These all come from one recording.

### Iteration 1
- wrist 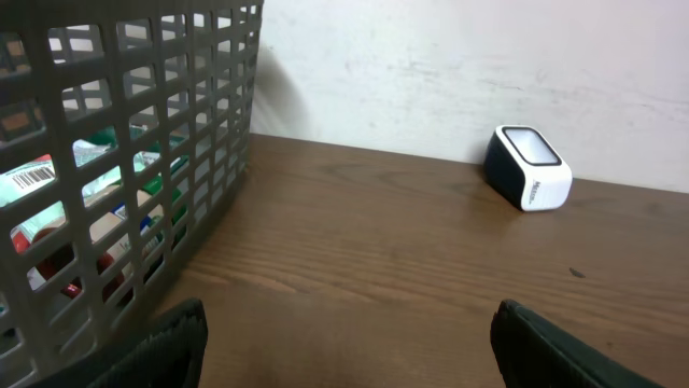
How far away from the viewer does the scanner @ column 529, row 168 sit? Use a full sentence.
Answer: The picture puts the scanner @ column 529, row 168 at a depth of 0.475 metres.
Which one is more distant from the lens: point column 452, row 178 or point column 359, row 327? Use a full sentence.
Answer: Of the pair point column 452, row 178 and point column 359, row 327, the one farther out is point column 452, row 178.
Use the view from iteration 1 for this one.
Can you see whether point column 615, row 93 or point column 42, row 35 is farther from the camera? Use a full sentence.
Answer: From the camera's viewpoint, the farther of point column 615, row 93 and point column 42, row 35 is point column 615, row 93.

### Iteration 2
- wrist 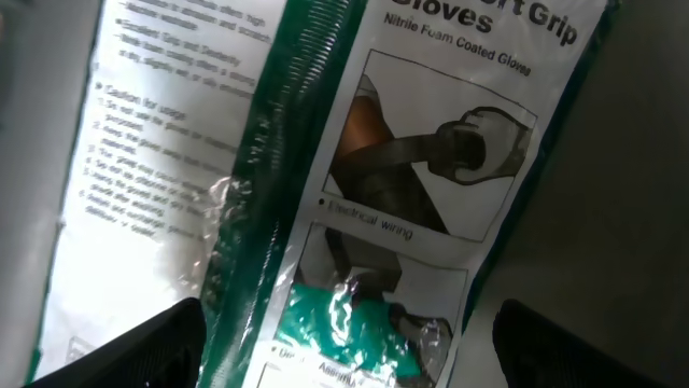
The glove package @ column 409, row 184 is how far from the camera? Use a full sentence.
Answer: From where the picture was taken, the glove package @ column 409, row 184 is about 0.092 metres away.
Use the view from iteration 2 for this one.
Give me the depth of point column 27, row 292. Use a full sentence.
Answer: From where the picture was taken, point column 27, row 292 is about 0.111 metres away.
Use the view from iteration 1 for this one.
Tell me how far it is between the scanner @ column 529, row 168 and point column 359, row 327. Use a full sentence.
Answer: In the real scene, the scanner @ column 529, row 168 and point column 359, row 327 are separated by 0.333 metres, point to point.
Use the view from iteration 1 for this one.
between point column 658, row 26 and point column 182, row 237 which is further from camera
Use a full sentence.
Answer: Depth comparison of point column 658, row 26 and point column 182, row 237: the farther is point column 658, row 26.
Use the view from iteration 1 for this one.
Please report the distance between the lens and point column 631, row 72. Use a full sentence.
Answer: From where the picture was taken, point column 631, row 72 is about 0.534 metres away.
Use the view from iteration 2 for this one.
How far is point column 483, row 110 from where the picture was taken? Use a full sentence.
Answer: Along the camera's viewing axis, point column 483, row 110 is 0.090 metres out.
